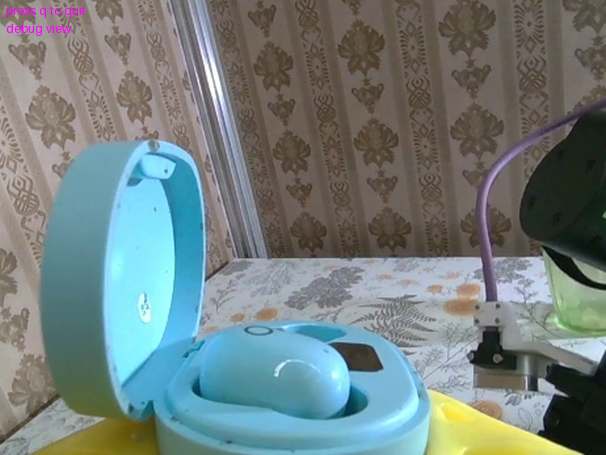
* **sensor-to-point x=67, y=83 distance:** 61.3cm
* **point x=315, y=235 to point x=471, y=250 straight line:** 25.1cm
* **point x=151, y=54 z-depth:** 74.0cm
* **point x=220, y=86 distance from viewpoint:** 82.1cm
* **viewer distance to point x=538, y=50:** 62.2cm
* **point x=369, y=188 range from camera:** 78.3cm
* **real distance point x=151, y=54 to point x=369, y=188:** 37.7cm
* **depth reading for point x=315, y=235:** 86.0cm
